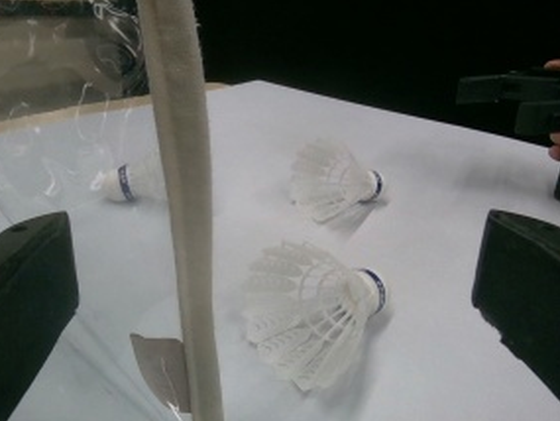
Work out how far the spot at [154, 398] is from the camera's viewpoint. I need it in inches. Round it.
7 in
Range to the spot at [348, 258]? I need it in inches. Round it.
12 in
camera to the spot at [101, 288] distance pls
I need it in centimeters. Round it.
23 cm
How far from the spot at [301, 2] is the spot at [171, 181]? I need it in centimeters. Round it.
99 cm
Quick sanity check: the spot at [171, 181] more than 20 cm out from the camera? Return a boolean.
false
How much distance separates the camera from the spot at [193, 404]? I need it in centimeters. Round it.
14 cm
